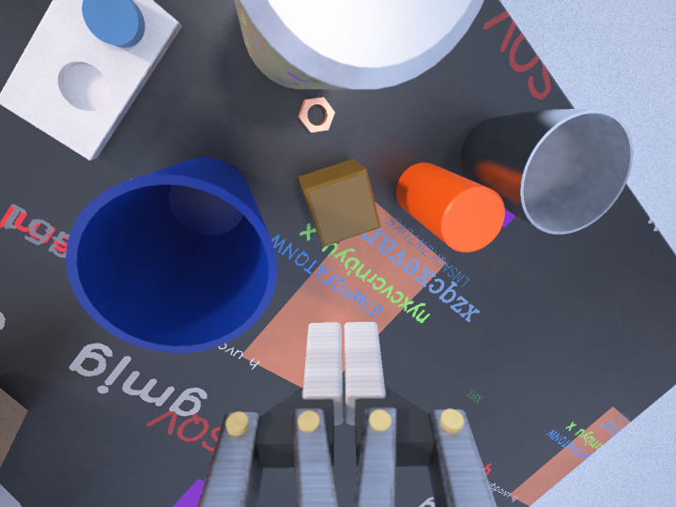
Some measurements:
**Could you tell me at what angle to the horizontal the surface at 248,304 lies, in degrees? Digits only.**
84

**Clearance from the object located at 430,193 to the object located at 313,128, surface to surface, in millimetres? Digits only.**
53

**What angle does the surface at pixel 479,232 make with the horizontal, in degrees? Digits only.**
0

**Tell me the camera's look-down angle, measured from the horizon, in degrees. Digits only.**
64

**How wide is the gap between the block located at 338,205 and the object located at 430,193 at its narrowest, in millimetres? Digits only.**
20

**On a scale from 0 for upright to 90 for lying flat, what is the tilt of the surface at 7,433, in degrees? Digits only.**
0

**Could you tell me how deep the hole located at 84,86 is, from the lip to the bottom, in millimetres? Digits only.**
6

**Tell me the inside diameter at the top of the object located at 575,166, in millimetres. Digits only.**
53

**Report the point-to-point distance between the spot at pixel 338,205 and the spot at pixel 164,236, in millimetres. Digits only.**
87

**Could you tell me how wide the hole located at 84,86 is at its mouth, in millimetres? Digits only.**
21

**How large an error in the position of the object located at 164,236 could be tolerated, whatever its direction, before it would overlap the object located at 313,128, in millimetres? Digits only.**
42

